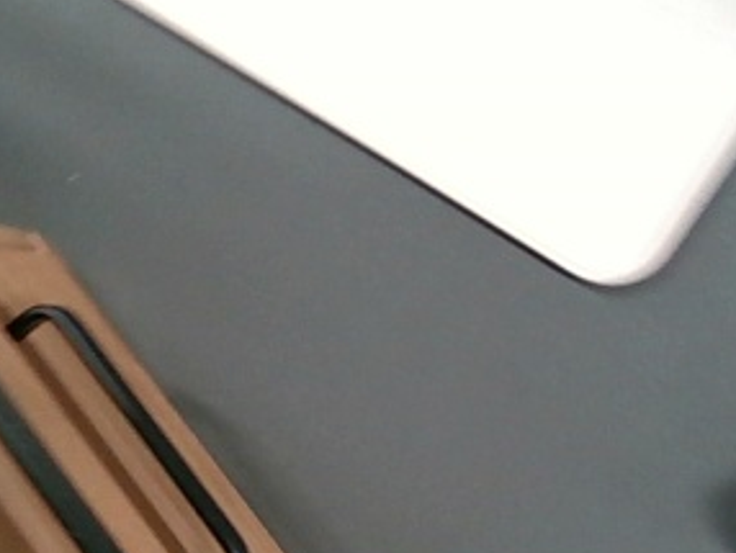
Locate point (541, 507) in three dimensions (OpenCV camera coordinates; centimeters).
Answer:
(9.7, 13.0, 54.8)

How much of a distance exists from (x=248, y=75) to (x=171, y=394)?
191 millimetres

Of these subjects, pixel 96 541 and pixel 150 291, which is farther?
pixel 150 291

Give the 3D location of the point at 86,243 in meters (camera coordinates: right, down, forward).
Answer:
(-0.170, -0.020, 0.595)

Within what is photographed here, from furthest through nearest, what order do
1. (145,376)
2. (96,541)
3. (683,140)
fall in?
1. (145,376)
2. (683,140)
3. (96,541)

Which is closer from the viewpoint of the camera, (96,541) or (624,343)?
(96,541)

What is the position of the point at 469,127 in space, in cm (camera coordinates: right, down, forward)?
(5.5, -8.0, 55.7)

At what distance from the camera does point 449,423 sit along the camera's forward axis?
0.558 m

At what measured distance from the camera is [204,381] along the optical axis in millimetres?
582

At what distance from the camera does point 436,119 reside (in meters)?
0.560

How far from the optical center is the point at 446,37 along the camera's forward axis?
0.559 meters

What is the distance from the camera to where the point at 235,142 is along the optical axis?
1.902ft

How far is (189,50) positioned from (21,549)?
344mm

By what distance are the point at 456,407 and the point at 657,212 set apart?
15.0 cm

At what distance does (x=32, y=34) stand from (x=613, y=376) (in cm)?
39.4

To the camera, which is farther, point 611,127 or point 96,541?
point 611,127

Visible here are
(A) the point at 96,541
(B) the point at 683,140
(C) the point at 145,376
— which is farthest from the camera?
(C) the point at 145,376

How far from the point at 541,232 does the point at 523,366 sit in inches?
2.90

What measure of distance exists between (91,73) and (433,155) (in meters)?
0.210

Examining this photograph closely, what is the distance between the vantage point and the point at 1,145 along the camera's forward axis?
1.985 ft

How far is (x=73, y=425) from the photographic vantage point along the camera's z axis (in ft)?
1.445

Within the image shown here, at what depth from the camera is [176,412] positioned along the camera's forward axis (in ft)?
1.915

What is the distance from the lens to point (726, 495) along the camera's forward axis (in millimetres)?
532
